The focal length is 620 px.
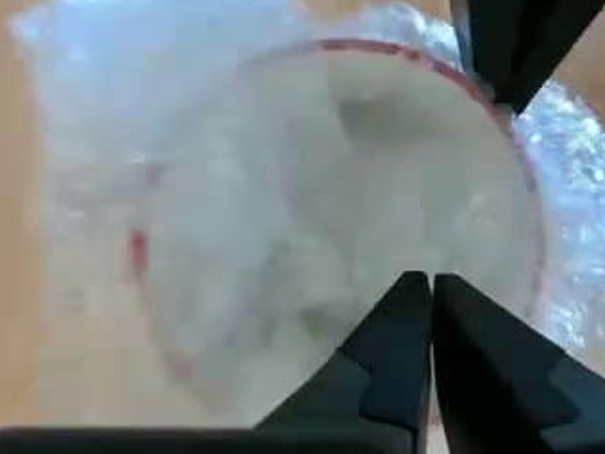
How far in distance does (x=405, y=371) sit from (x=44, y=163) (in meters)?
0.169

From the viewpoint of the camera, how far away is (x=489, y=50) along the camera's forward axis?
11.1 centimetres

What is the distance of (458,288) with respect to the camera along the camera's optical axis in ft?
0.307

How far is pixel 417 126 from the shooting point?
148mm

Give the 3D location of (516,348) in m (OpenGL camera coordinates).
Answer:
(0.026, -0.015, -0.073)

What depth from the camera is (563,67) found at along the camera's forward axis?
0.214 metres

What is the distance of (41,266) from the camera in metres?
0.208

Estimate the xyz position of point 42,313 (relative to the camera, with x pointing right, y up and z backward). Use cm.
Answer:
(-8.1, -2.7, -21.0)

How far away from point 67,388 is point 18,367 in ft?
0.054

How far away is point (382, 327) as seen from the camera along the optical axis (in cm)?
8.1

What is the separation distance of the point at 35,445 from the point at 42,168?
0.603 ft

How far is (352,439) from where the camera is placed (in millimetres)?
35

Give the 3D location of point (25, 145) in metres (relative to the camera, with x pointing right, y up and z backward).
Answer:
(-0.085, 0.026, -0.205)

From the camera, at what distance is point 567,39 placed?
0.107m

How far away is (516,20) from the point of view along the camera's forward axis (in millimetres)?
104

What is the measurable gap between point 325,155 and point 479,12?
0.190 ft
